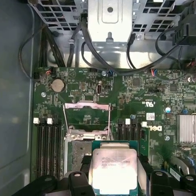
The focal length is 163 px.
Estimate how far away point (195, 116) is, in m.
0.240
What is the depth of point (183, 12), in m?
0.201
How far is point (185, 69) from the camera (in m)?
0.248
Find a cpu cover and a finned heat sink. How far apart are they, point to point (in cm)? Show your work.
Cpu cover: at (87, 105), depth ≈ 25.3 cm
Finned heat sink: at (192, 128), depth ≈ 24.0 cm
Offset in the image plane ≈ 16.3 cm
Depth offset = 25.3 - 24.0 = 1.3 cm
Straight-line distance = √(offset in the image plane² + depth offset²) = √(16.3² + 1.3²) = 16.4 cm
